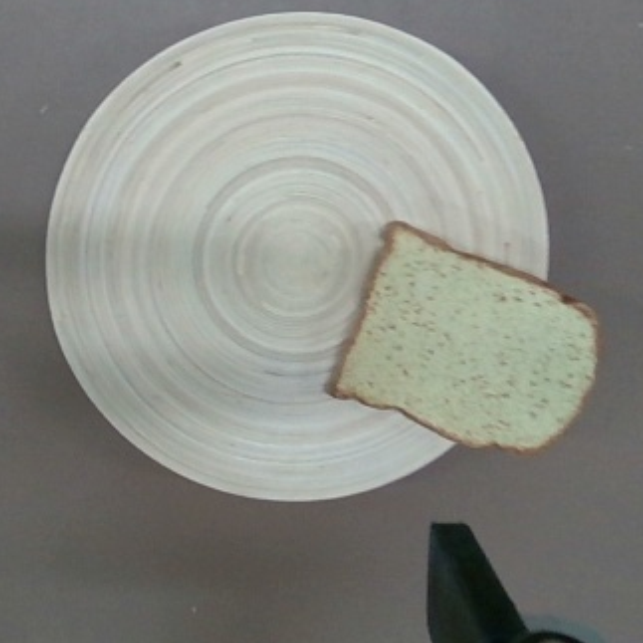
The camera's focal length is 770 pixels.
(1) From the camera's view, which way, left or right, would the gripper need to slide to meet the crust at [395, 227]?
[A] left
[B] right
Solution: B
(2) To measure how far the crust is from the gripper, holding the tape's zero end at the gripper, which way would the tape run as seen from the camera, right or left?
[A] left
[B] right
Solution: B
